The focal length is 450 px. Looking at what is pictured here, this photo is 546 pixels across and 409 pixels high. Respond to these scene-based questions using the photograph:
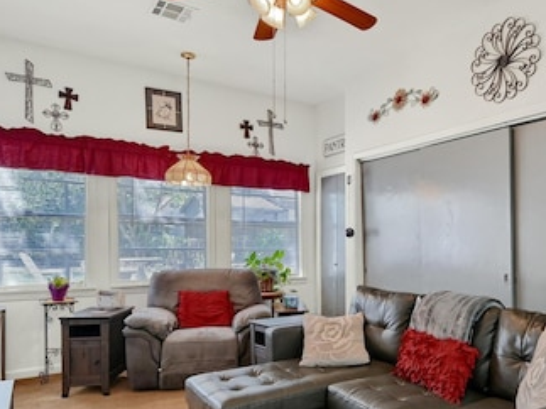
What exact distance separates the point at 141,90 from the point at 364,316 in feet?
11.7

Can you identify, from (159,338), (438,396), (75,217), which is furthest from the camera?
(75,217)

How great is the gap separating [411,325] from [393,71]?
2.78 meters

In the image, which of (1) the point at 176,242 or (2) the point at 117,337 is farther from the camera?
(1) the point at 176,242

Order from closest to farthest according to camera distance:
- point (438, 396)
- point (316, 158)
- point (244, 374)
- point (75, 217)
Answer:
point (438, 396) → point (244, 374) → point (75, 217) → point (316, 158)

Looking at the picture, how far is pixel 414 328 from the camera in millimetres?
2577

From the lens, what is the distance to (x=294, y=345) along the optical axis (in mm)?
3113

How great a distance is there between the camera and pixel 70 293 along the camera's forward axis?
482 cm

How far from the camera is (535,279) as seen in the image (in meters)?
2.95

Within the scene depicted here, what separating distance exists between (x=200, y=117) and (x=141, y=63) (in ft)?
2.55

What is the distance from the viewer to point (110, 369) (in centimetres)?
407

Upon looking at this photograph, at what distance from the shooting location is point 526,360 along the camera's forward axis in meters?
1.97

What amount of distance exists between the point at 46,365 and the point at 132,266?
3.83ft

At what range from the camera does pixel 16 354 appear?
15.0 feet

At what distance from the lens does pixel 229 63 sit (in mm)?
4981

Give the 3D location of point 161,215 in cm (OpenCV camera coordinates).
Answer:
(-115, 14, 529)

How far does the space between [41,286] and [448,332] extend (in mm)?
3908

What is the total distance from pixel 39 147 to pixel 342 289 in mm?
3392

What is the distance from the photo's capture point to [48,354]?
4.64 metres

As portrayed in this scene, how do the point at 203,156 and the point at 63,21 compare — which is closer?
the point at 63,21

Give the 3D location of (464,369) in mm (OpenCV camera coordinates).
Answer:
(972, 845, 2104)

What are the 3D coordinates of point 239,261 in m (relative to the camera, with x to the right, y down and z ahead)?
(-0.37, 0.70, 5.64)

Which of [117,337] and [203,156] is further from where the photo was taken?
[203,156]
